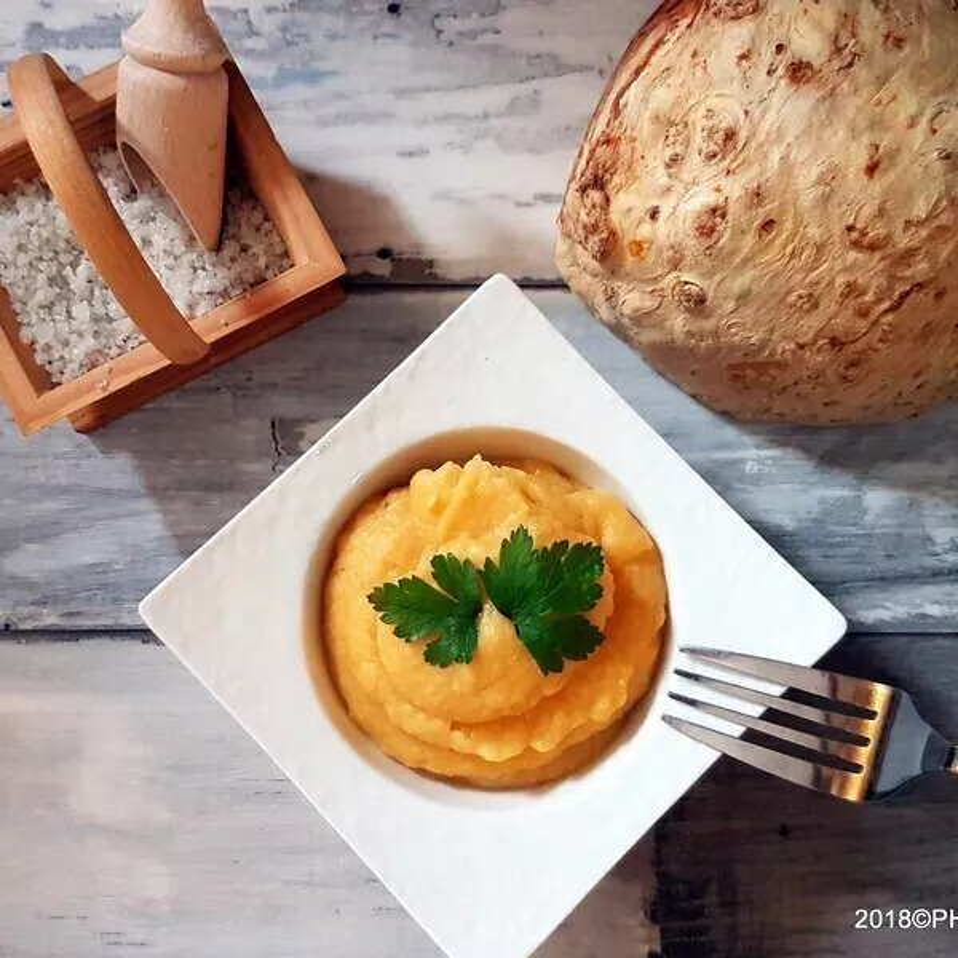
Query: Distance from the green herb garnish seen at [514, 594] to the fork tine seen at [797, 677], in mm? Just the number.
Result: 71
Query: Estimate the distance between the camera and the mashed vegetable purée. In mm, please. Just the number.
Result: 415
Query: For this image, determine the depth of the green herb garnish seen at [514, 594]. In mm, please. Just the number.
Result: 412
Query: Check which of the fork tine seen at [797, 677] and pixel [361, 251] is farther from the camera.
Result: pixel [361, 251]
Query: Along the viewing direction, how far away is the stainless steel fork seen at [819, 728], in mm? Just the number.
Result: 453
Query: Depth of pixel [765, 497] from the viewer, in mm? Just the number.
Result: 488
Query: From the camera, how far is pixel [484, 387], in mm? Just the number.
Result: 447
